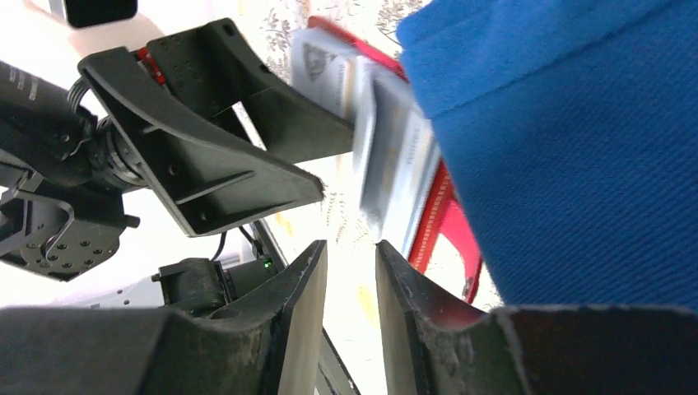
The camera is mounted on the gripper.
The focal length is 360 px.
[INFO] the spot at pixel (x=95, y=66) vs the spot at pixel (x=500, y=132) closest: spot at pixel (x=500, y=132)
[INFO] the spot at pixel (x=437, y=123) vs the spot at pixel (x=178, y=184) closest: spot at pixel (x=437, y=123)
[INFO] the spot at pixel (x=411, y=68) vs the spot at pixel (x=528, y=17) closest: spot at pixel (x=528, y=17)
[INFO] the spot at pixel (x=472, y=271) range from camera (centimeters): 16.3
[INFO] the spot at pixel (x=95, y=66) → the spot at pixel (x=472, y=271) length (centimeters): 19.3
